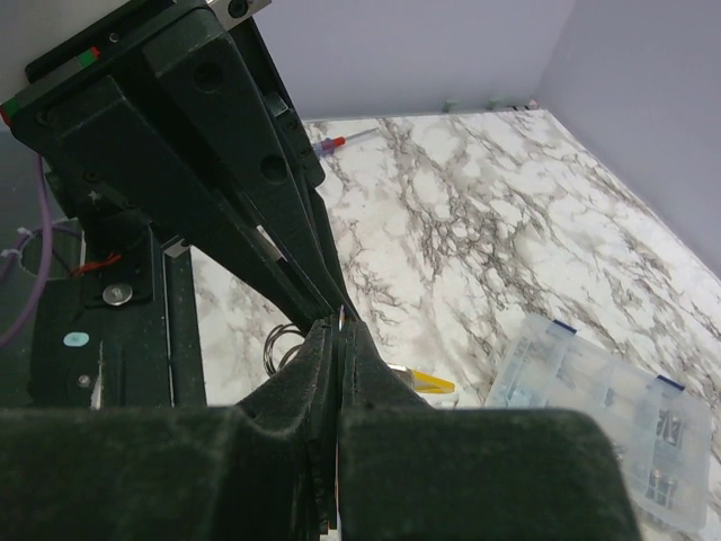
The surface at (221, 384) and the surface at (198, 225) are 33.6 centimetres apart.
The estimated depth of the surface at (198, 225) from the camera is 13.6 centimetres.
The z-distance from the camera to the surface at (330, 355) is 10.8 centimetres.
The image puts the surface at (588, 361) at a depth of 46.2 centimetres.
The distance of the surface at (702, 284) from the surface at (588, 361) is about 29.7 centimetres.
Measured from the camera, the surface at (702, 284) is 61.7 centimetres away.
